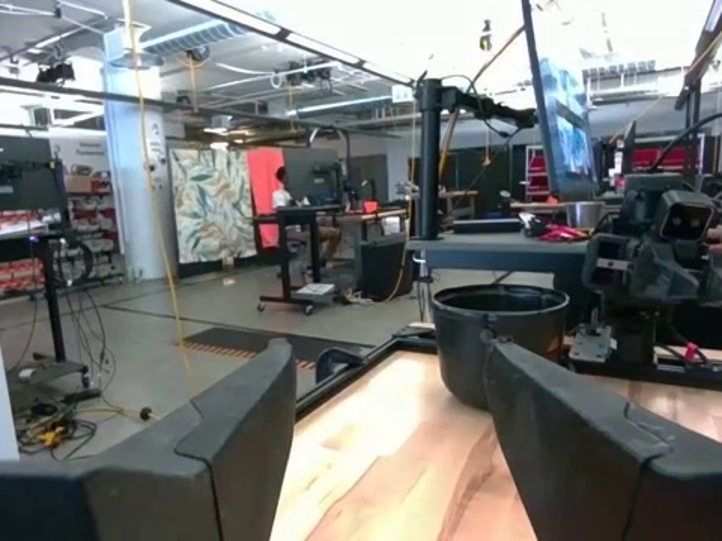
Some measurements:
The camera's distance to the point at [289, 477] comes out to 49 centimetres.
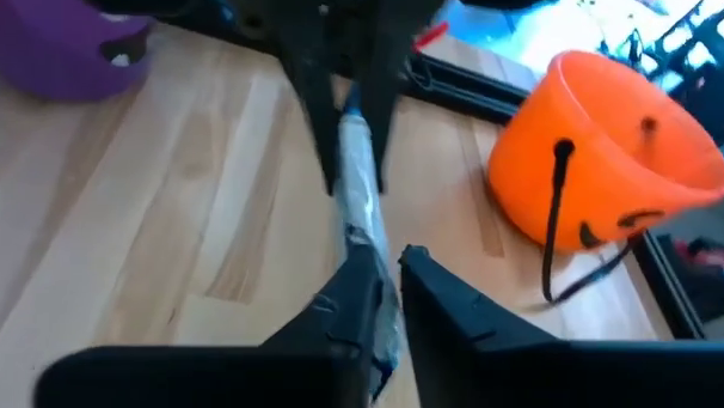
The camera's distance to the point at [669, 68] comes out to 321 centimetres.
